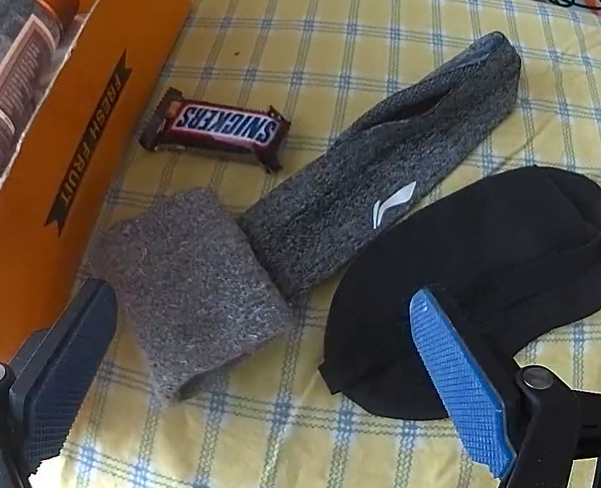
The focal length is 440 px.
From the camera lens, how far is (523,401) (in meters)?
0.073

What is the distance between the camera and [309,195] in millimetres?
210

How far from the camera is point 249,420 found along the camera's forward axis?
19.2 cm

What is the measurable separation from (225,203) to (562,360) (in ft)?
0.643

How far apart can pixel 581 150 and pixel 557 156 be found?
0.79 inches

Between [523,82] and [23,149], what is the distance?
0.282 metres

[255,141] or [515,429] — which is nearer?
[515,429]

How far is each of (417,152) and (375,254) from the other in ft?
0.207

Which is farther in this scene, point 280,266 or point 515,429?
point 280,266

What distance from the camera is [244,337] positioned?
0.560 feet

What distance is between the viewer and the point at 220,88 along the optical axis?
0.845ft

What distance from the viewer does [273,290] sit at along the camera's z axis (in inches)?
7.14

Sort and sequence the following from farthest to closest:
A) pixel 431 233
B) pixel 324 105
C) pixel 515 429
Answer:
1. pixel 324 105
2. pixel 431 233
3. pixel 515 429

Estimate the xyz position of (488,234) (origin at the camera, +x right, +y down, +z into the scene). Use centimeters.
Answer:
(9.4, -0.2, 20.7)

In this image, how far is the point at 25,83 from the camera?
0.709ft

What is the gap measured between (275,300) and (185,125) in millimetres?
115

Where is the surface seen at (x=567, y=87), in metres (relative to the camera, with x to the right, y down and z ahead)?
(0.183, -0.096, 0.244)

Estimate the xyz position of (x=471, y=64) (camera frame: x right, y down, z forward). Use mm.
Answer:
(99, -97, 220)

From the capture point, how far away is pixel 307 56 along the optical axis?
0.262 m

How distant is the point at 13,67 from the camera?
0.204 m

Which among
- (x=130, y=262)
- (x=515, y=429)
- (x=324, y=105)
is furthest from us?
(x=324, y=105)

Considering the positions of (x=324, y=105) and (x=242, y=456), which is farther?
(x=324, y=105)

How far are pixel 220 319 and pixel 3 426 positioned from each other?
0.116 m
